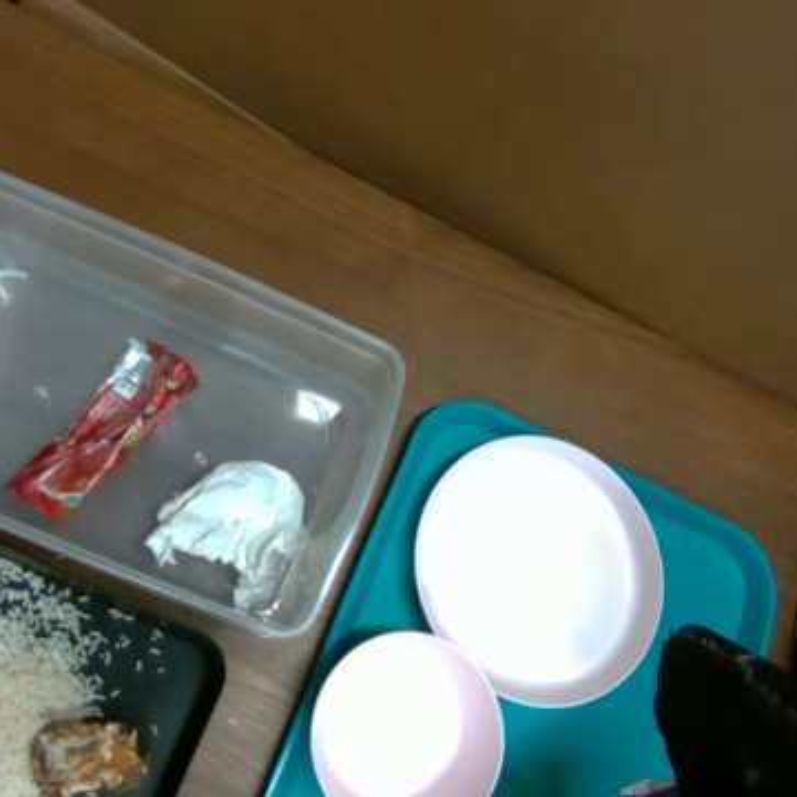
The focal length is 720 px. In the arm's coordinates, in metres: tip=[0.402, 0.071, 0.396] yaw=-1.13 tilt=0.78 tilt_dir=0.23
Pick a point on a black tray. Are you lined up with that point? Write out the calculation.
Black tray: pixel (162, 671)
Spot straight below the gripper: (189, 631)
Gap right in the image ~ -0.015 m
Gap up in the image ~ -0.025 m
Image right, in the arm's axes = (cos(yaw), sin(yaw)) = (cos(-1.13), sin(-1.13)) = (0.427, -0.904)
Image up, in the arm's axes = (-sin(yaw), cos(yaw)) = (0.904, 0.427)
Move = gap right * image right + gap up * image up = -0.015 * (0.427, -0.904) + (-0.025) * (0.904, 0.427) = (-0.029, 0.003) m
New position = tip + move = (0.402, 0.071) + (-0.029, 0.003) = (0.373, 0.074) m
Distance to move = sqrt((-0.029)**2 + 0.003**2) = 0.029 m
Lined up (within 0.02 m)? 0.029 >= 0.02, so no
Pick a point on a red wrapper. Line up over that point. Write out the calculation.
Red wrapper: pixel (151, 379)
Spot straight below the gripper: (189, 631)
Gap right in the image ~ -0.036 m
Gap up in the image ~ 0.160 m
Image right, in the arm's axes = (cos(yaw), sin(yaw)) = (cos(-1.13), sin(-1.13)) = (0.427, -0.904)
Image up, in the arm's axes = (-sin(yaw), cos(yaw)) = (0.904, 0.427)
Move = gap right * image right + gap up * image up = -0.036 * (0.427, -0.904) + 0.160 * (0.904, 0.427) = (0.129, 0.101) m
New position = tip + move = (0.402, 0.071) + (0.129, 0.101) = (0.531, 0.172) m
Distance to move = sqrt(0.129**2 + 0.101**2) = 0.164 m
Lined up already (within 0.02 m)? 0.164 >= 0.02, so no
